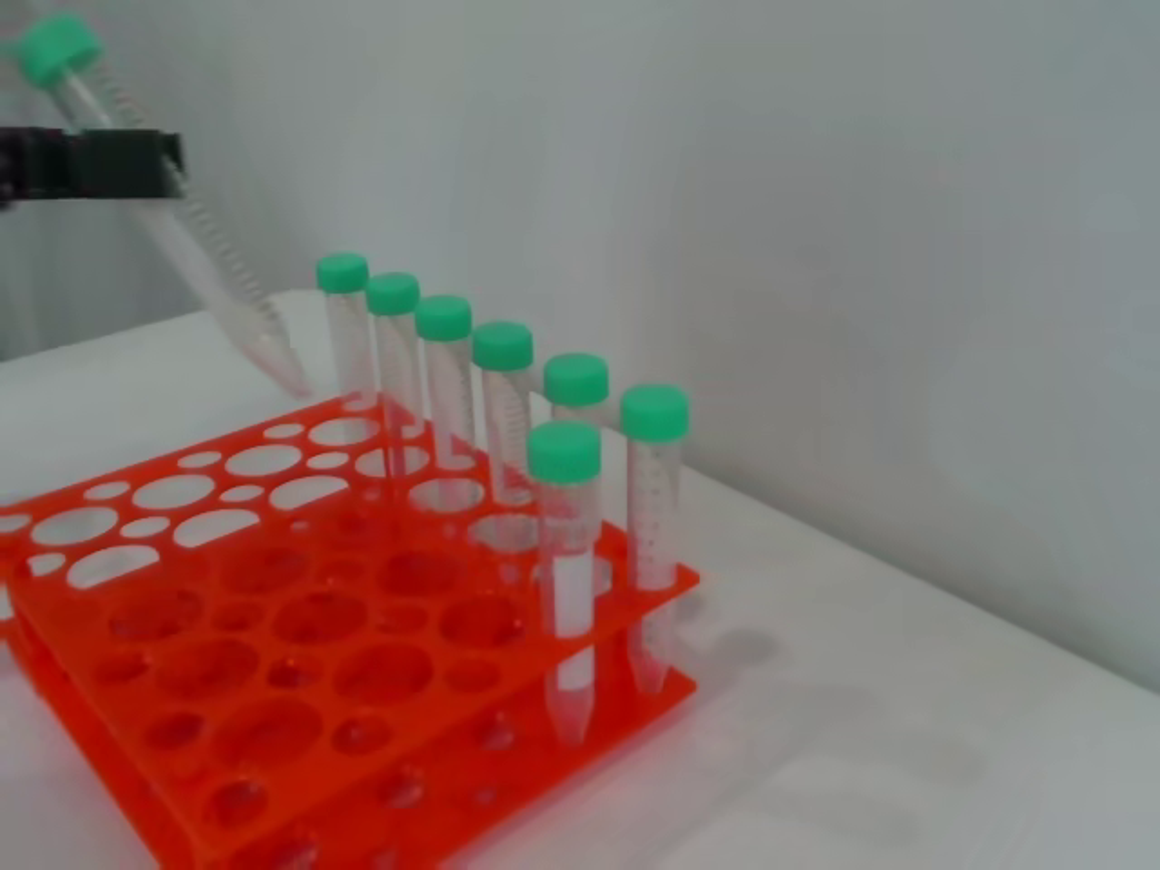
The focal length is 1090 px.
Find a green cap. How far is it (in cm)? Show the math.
Location: (562, 444)
Endpoints: (528, 452), (600, 452)
Span in pixels = 600 - 528 = 72 px
True span ~ 2.0 cm
Distance = focal length * true span / span in pixels = 1090 * 2.0 / 72 = 30.3 cm
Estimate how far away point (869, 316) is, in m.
0.437
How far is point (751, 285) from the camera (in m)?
0.477
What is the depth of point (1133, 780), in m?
0.349
